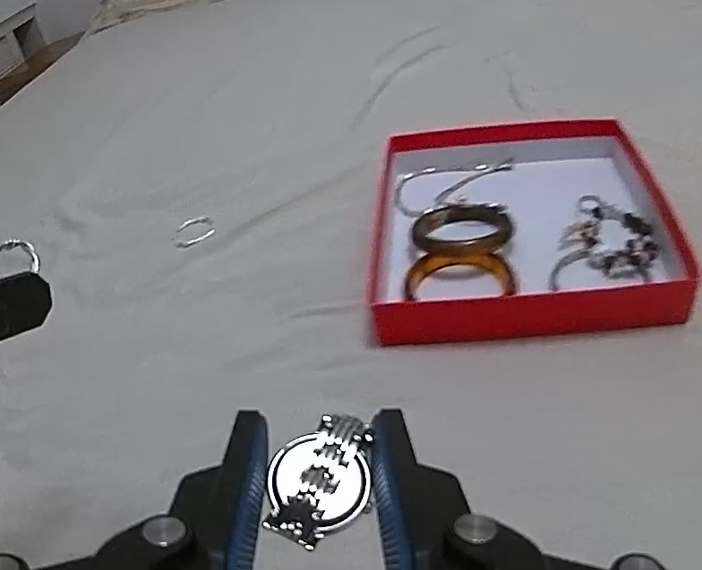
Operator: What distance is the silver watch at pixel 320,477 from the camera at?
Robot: 11.9 cm
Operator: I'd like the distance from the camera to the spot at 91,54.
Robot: 119.3 cm
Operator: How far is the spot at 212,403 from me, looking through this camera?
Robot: 32.9 cm
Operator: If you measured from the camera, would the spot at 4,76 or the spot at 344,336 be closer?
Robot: The spot at 344,336
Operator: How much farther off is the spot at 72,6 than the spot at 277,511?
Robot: 167.4 cm
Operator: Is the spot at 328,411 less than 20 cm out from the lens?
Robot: No
